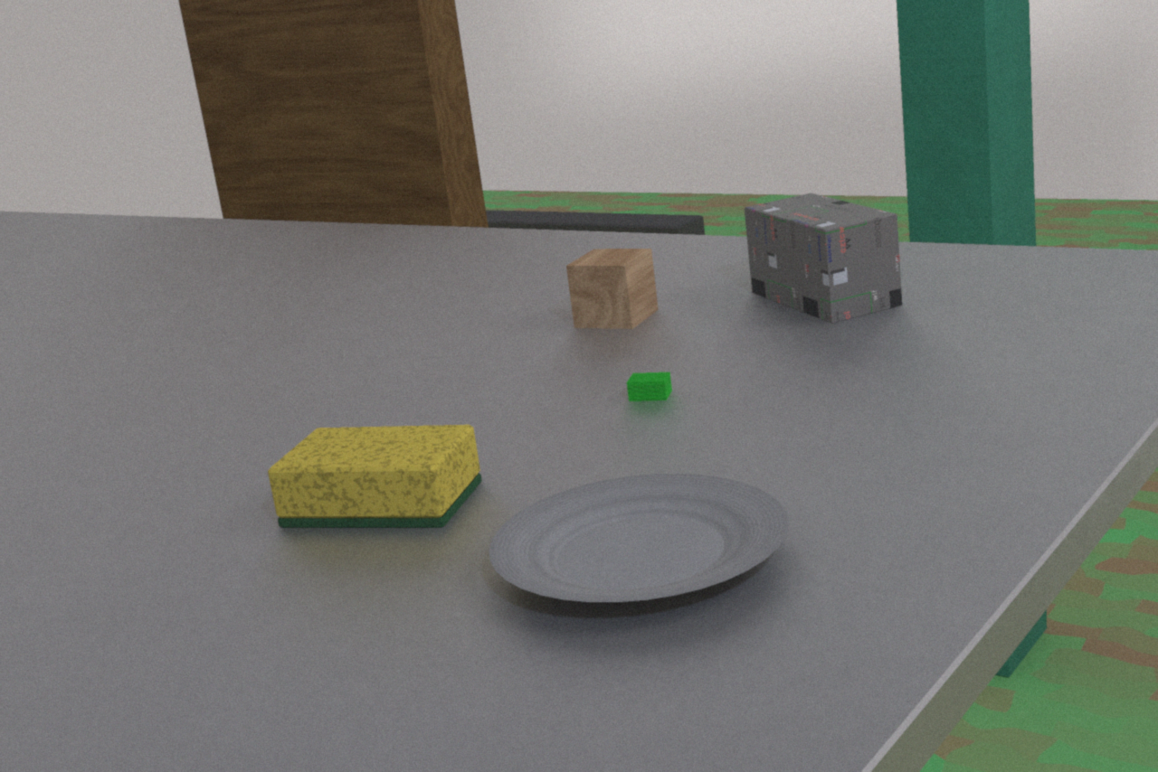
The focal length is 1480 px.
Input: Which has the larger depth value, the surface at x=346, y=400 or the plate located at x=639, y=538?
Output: The surface at x=346, y=400
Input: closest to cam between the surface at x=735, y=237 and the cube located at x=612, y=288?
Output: The cube located at x=612, y=288
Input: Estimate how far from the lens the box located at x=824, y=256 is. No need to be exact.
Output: 111 cm
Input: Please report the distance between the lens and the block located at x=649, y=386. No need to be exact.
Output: 101 cm
